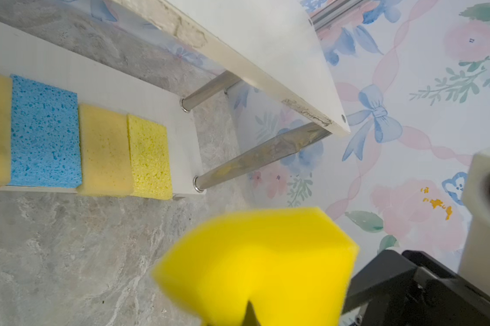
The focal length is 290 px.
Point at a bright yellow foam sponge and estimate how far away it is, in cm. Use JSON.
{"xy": [147, 134], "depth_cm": 47.2}
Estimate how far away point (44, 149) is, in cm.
33.7
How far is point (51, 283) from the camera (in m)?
0.368
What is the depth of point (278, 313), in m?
0.097
